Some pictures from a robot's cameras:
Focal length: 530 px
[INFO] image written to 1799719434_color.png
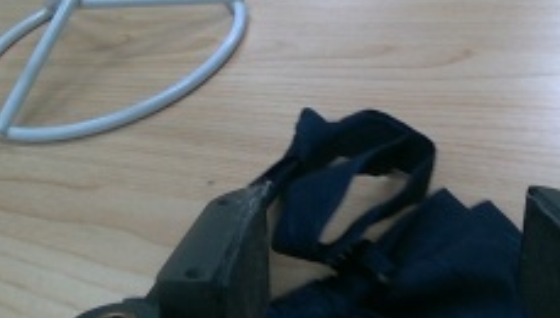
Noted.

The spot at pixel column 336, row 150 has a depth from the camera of 7in.
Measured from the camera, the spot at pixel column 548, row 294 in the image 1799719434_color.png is 3in away.
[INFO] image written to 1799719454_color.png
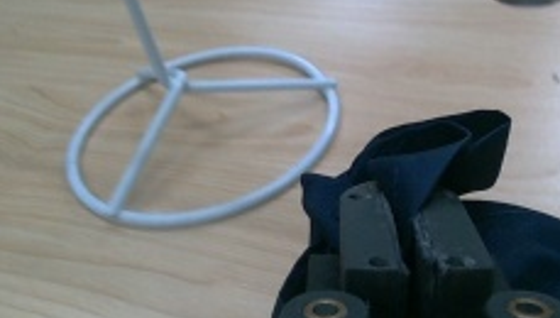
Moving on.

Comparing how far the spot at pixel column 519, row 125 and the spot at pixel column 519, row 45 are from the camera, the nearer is the spot at pixel column 519, row 125.
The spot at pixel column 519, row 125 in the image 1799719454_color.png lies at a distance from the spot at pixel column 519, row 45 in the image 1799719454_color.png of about 3in.
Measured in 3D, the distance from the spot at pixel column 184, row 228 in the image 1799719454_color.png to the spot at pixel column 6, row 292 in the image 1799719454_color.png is 3in.
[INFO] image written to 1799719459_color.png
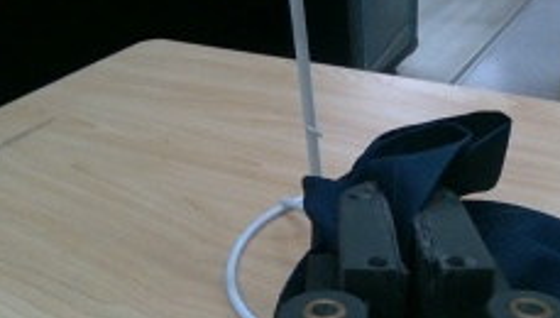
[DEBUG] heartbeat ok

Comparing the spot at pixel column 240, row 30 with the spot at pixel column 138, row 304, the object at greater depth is the spot at pixel column 240, row 30.
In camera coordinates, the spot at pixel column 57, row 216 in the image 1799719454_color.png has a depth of 10in.
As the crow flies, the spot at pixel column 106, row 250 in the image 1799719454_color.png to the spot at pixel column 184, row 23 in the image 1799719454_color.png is 8in.
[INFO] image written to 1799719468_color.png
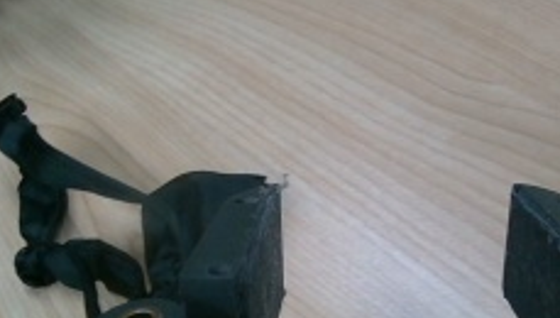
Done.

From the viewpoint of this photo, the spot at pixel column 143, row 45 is 11in away.
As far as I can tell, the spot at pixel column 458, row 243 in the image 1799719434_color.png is 5in from the camera.
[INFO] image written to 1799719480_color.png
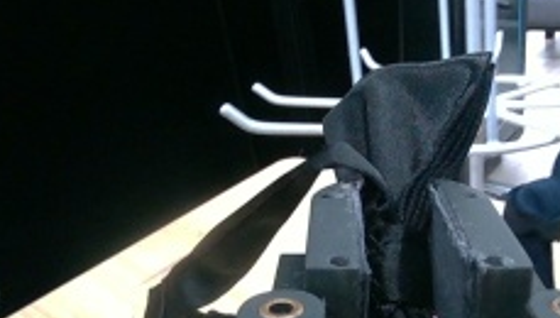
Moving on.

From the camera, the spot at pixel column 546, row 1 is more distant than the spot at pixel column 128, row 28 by 59in.
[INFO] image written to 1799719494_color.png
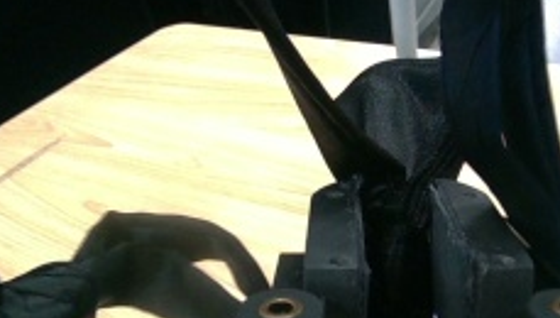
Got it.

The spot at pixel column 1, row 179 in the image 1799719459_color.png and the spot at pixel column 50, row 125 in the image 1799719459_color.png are 3in apart.
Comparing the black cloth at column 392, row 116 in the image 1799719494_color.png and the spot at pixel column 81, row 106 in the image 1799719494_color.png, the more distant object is the spot at pixel column 81, row 106 in the image 1799719494_color.png.
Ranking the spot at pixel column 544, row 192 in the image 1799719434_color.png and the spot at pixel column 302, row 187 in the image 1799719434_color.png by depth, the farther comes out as the spot at pixel column 302, row 187 in the image 1799719434_color.png.
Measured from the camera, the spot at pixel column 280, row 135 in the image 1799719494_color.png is 14in away.
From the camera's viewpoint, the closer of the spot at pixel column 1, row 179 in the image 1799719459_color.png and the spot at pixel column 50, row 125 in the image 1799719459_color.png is the spot at pixel column 1, row 179 in the image 1799719459_color.png.
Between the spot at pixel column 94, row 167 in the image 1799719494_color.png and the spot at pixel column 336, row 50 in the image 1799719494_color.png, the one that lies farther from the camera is the spot at pixel column 336, row 50 in the image 1799719494_color.png.
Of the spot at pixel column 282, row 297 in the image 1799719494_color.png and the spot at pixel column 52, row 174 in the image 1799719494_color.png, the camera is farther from the spot at pixel column 52, row 174 in the image 1799719494_color.png.
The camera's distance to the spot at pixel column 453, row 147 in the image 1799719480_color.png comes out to 4in.
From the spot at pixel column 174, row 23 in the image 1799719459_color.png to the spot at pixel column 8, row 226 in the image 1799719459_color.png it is 47in.
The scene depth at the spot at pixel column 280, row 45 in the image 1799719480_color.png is 59in.
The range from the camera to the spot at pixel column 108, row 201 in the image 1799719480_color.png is 48in.
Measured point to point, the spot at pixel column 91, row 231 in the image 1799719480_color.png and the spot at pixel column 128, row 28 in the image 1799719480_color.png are 17in apart.
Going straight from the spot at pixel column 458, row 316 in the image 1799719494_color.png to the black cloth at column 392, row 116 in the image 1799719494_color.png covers 2in.
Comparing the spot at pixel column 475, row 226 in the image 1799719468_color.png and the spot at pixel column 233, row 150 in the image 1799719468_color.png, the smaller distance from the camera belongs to the spot at pixel column 475, row 226 in the image 1799719468_color.png.
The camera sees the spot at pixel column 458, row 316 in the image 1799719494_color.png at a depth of 3in.
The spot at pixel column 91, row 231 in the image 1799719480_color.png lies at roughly 47in from the camera.
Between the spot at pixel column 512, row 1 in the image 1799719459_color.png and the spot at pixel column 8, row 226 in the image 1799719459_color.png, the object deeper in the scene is the spot at pixel column 512, row 1 in the image 1799719459_color.png.
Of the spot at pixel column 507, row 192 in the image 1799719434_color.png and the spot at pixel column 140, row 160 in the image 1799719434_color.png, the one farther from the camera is the spot at pixel column 140, row 160 in the image 1799719434_color.png.
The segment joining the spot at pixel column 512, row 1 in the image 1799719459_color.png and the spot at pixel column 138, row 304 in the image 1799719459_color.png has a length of 111in.
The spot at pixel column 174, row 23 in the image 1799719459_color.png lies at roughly 59in from the camera.
